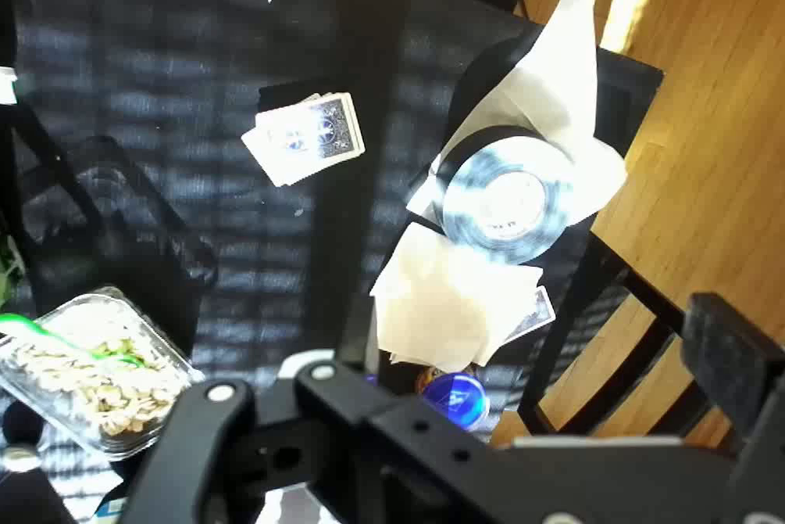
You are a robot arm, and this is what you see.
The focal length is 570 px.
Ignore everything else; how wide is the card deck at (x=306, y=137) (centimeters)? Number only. 7.2
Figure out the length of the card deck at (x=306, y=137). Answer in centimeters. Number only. 11.0
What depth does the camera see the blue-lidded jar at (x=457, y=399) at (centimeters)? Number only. 73.6
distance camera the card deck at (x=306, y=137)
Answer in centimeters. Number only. 58.5
